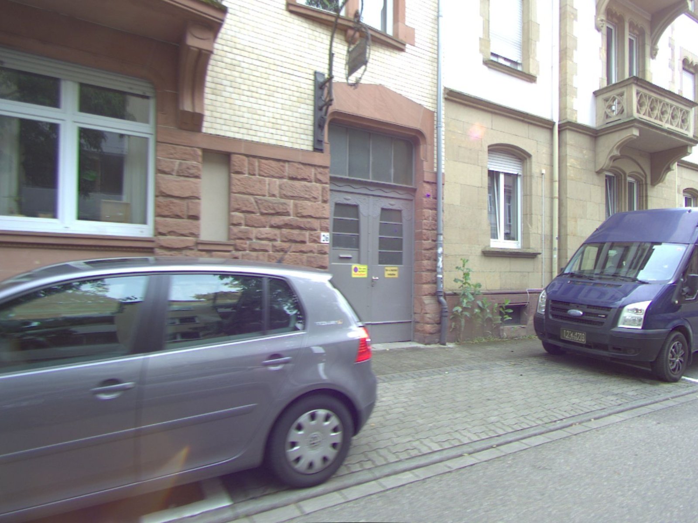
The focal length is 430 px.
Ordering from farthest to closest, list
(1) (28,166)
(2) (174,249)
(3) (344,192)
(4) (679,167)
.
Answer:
(4) (679,167), (1) (28,166), (3) (344,192), (2) (174,249)

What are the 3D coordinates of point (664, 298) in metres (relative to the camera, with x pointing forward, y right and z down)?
(5.84, 4.37, 0.49)

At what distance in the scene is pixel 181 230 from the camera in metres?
5.71

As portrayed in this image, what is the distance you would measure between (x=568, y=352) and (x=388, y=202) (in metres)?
4.06

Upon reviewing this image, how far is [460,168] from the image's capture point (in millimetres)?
8177

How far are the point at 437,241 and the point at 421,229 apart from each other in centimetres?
42

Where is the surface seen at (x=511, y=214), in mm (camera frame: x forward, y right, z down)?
(9553, 3648, -1018)

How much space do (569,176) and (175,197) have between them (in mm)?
8389

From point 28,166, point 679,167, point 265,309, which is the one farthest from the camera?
point 679,167

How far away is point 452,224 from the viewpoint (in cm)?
810

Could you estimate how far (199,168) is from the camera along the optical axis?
236 inches

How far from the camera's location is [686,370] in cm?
639

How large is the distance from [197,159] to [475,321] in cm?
563

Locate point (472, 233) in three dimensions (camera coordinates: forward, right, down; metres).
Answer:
(8.36, 2.41, -0.52)

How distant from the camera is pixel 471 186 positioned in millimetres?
8352

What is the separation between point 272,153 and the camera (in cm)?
633

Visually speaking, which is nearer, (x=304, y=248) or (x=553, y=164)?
(x=304, y=248)

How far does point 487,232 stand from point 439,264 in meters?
2.05

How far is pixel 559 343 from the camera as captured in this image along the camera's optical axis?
652cm

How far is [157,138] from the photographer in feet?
18.3

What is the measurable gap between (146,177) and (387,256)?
4.83 meters

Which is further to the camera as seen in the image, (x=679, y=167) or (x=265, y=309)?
(x=679, y=167)

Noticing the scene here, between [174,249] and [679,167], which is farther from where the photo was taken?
[679,167]
